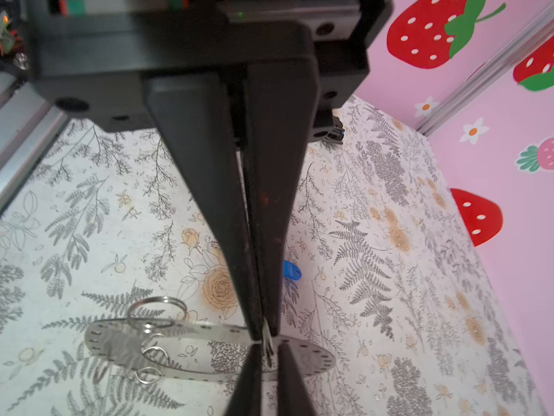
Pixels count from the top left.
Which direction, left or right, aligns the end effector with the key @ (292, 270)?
right

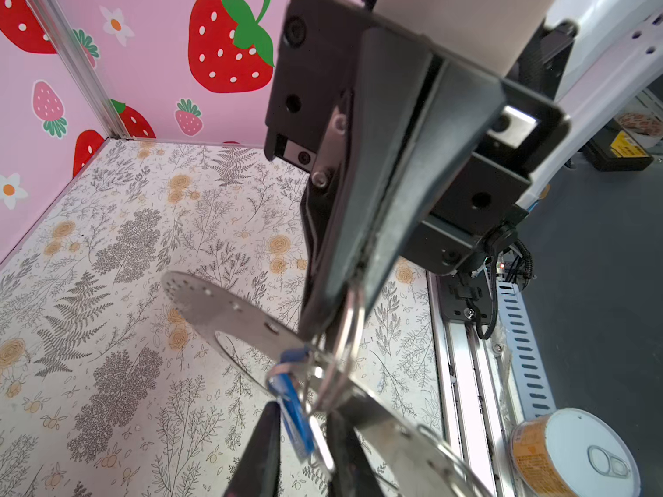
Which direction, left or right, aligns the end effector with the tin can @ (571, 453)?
right

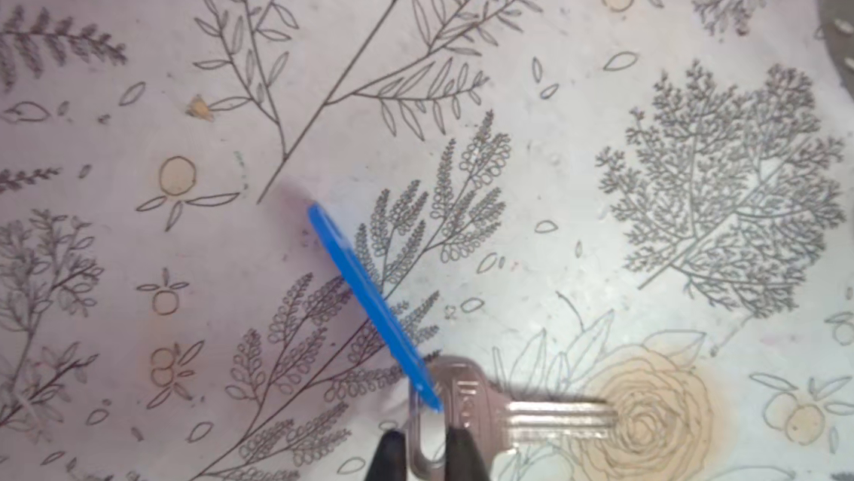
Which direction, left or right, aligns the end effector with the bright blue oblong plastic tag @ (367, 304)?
left

